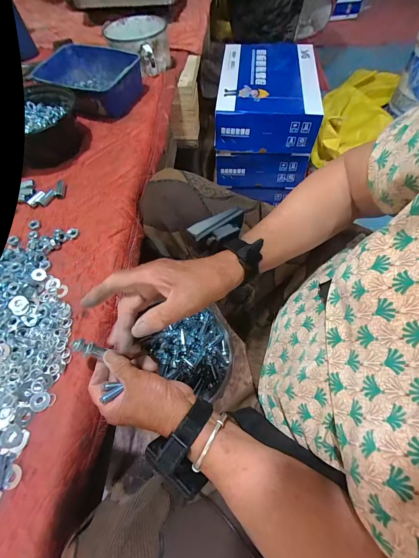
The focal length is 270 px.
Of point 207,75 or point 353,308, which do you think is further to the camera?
point 207,75

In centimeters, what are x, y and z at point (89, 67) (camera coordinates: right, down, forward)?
(-28.0, -49.3, 62.0)

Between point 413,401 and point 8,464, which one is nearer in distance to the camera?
point 413,401

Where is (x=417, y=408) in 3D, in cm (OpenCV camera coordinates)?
(14.6, 9.1, 18.6)

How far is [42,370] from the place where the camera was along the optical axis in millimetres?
325

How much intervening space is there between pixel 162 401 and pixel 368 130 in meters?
1.426

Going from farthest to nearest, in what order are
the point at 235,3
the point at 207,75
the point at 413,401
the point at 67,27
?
the point at 207,75
the point at 235,3
the point at 67,27
the point at 413,401

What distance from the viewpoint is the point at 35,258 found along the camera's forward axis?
0.397 meters

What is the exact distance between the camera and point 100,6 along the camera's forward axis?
78.4cm

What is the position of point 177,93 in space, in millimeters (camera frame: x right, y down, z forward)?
(-79, -456, 652)

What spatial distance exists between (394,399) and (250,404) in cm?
26.6

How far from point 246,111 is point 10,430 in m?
0.819

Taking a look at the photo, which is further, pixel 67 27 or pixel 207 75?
pixel 207 75

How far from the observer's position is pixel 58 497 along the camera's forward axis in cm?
27.6

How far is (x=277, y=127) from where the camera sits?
735 mm

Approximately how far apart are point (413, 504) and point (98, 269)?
0.402m

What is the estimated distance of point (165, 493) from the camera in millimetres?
280

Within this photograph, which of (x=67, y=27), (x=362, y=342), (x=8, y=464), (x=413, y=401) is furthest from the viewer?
(x=67, y=27)

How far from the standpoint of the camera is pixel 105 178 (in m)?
0.478

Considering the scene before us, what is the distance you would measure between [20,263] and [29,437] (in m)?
0.234

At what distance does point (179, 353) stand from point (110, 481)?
1.293ft

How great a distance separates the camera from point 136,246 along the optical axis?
17.14 inches

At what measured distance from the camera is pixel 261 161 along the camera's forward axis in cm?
83.8
